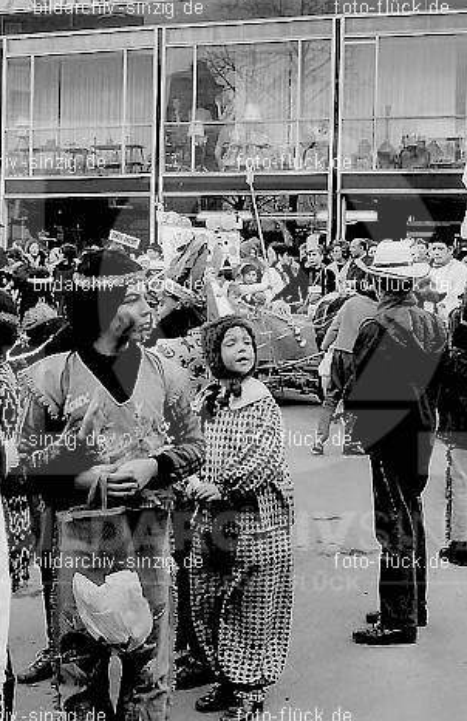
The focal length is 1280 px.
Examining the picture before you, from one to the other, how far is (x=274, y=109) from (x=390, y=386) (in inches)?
907

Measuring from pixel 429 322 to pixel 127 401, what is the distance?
269cm

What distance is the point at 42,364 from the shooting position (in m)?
4.31

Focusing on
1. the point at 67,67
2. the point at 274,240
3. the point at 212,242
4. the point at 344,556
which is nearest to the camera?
the point at 344,556

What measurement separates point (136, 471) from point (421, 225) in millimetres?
23775

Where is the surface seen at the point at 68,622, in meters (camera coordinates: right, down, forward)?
(-0.53, 0.85, 4.15)

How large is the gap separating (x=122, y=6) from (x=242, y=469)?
84.4 ft

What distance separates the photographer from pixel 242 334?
5181 millimetres

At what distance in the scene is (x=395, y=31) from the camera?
2675 cm

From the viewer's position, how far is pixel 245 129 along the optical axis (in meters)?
28.8

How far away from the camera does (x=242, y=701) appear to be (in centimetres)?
519

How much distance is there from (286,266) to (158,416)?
15.1 metres

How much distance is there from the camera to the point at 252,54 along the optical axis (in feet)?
93.8

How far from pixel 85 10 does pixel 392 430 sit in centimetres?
2568

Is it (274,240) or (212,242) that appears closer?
(212,242)

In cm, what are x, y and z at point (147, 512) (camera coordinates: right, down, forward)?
(-28, 50, 424)

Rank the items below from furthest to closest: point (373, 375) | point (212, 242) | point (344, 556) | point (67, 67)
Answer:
point (67, 67) > point (212, 242) > point (344, 556) > point (373, 375)

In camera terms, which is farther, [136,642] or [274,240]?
[274,240]

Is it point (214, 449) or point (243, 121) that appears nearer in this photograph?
point (214, 449)

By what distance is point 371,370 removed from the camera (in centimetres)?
641

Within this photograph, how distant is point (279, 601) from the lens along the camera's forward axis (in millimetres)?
5291

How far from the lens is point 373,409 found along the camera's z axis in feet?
20.6

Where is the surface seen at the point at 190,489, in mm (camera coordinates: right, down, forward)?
(-163, 495, 4903)
